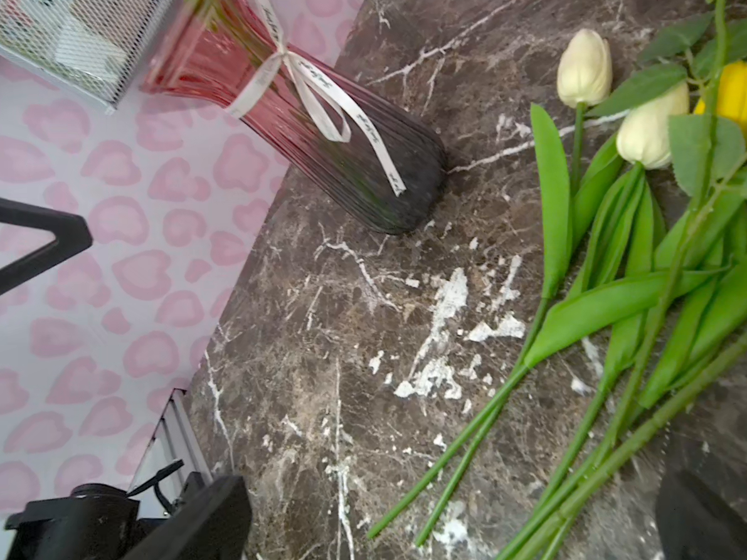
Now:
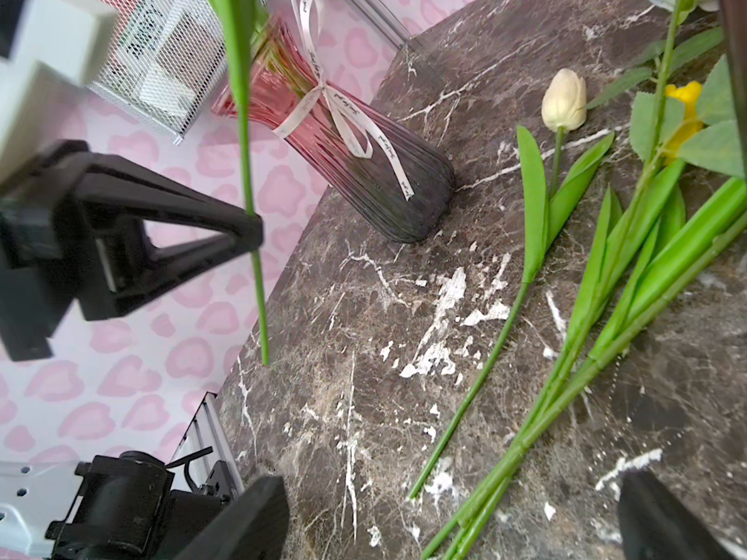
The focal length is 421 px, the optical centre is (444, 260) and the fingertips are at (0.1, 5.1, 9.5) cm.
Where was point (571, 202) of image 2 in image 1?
[597, 197]
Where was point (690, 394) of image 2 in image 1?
out of view
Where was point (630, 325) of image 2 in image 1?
[694, 371]
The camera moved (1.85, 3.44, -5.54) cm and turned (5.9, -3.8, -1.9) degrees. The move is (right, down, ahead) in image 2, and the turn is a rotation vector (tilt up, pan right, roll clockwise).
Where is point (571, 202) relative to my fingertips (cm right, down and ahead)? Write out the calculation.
In image 1: (597, 197)
Lens distortion: small
Without the rotation = (597, 197) rotated by (-5.9, 3.8, 1.9) degrees = (629, 245)
Disparity in x = 629 - 571 = 58 px
Pixels from centre = 629 - 444 = 185 px
Depth = (focal length × move right - pixels from centre × move ahead) / disparity = (421 × 1.85 - 185 × (-5.54)) / 58 = (778.85 - (-1024.9)) / 58 = 1803.75 / 58 = 31.1 cm
Right of the camera ≈ 9.3 cm
Down from the camera ≈ -4.0 cm
Offset = (right, down, depth) - fingertips = (9.3, -4.0, 31.1) - (0.1, 5.1, 9.5) = (9.2, -9.1, 21.6) cm
Between the fingers? no
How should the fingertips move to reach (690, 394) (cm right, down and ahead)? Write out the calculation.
In image 1: out of view, so can't triangulate
Depth ≈ 20.6 cm
Right of the camera ≈ 12.1 cm
Down from the camera ≈ 6.1 cm
Offset = (right, down, depth) - fingertips = (12.1, 6.1, 20.6) - (0.1, 5.1, 9.5) = (12.0, 1.0, 11.1) cm
Between the fingers? no
